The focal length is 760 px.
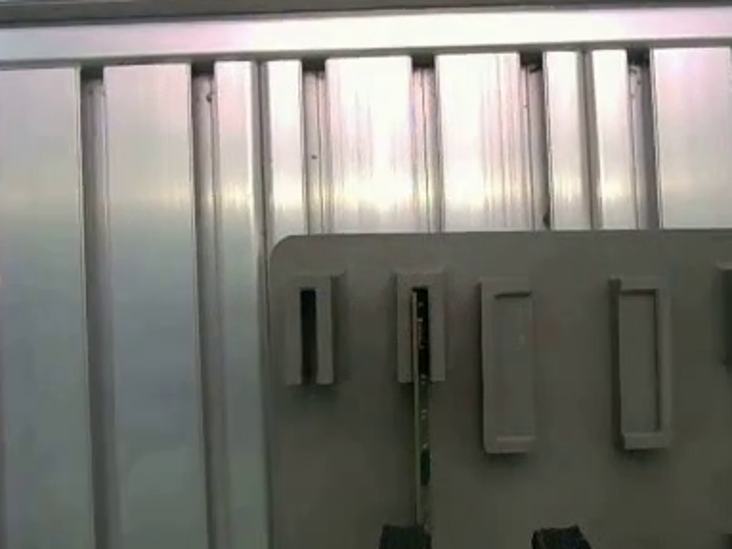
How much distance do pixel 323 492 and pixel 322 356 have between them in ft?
0.176

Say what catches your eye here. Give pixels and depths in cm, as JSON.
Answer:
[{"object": "grey tray", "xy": [656, 517], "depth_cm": 25.8}]

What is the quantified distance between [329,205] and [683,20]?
14.8 centimetres

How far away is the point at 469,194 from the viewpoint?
0.894ft

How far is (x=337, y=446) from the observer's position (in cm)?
26.5

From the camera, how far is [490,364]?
0.831 ft

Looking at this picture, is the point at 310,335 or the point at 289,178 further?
the point at 289,178

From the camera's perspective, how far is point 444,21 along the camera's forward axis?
0.902ft

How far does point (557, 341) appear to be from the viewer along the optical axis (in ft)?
0.856

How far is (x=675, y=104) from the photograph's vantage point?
0.270 metres

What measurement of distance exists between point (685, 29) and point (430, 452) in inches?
7.09

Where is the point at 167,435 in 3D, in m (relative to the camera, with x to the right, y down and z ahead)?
(-0.070, 0.057, 0.277)

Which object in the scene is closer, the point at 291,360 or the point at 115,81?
the point at 291,360

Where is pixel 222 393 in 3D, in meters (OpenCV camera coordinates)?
(-0.051, 0.042, 0.277)

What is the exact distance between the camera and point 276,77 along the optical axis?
279mm

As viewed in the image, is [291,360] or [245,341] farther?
[245,341]

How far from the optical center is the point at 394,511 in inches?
10.35

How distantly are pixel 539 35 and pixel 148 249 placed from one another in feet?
0.532
